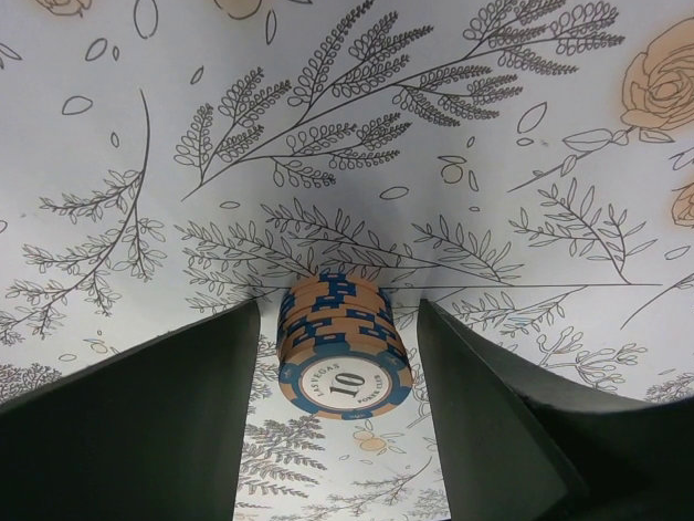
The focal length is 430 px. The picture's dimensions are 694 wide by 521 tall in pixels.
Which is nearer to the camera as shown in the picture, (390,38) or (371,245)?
(390,38)

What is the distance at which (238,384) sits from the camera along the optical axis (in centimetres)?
11.8

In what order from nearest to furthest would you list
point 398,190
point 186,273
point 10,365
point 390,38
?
point 390,38
point 398,190
point 186,273
point 10,365

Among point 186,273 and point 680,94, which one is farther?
point 186,273

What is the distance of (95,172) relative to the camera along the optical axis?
119 millimetres

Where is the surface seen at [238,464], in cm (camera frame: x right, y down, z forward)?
(-2.9, 5.5, 11.5)

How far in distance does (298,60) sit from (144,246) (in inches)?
2.99

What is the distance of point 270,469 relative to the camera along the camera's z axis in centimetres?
23.0

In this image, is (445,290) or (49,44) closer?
(49,44)

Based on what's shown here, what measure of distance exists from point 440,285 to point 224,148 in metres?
0.08

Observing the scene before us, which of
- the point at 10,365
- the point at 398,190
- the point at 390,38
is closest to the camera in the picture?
the point at 390,38

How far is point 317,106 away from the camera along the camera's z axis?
10.7 centimetres

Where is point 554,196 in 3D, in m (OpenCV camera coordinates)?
(0.059, -0.018, 0.123)

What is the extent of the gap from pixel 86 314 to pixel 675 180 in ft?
0.64

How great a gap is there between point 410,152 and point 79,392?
0.296 ft

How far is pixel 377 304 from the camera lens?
0.449 ft

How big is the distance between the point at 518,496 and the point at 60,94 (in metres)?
0.13

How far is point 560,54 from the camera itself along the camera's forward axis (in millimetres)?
99

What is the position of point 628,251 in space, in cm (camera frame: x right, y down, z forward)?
(8.8, -0.3, 13.5)

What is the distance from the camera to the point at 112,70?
102mm

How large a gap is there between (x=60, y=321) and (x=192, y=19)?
0.12 m

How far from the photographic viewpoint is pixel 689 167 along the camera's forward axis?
117mm

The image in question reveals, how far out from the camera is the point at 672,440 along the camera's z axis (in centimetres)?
4.1
